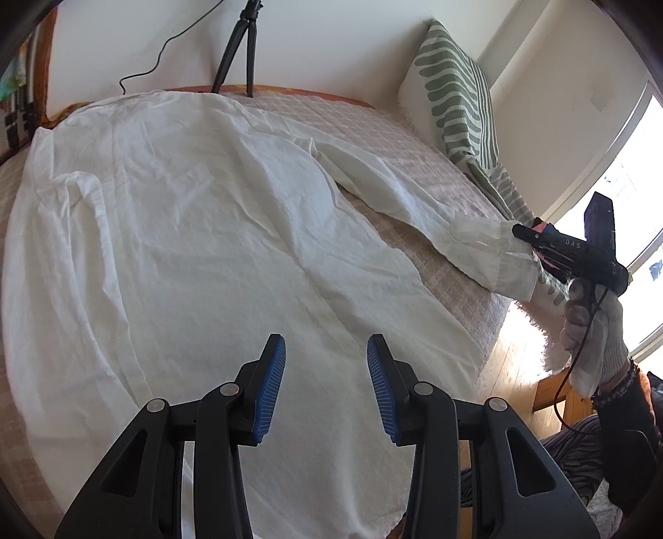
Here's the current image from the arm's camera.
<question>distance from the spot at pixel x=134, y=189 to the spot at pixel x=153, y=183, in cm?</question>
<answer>1.9 centimetres</answer>
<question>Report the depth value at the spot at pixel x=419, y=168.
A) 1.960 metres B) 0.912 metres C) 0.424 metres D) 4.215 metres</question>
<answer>C</answer>
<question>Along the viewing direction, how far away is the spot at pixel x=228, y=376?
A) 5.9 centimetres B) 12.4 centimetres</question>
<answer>B</answer>
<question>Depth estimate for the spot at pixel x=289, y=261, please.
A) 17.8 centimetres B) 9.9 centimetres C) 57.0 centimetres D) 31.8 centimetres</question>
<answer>A</answer>
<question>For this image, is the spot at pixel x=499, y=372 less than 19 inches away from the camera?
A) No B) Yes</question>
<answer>A</answer>
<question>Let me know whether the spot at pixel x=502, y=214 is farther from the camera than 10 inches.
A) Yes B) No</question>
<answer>A</answer>
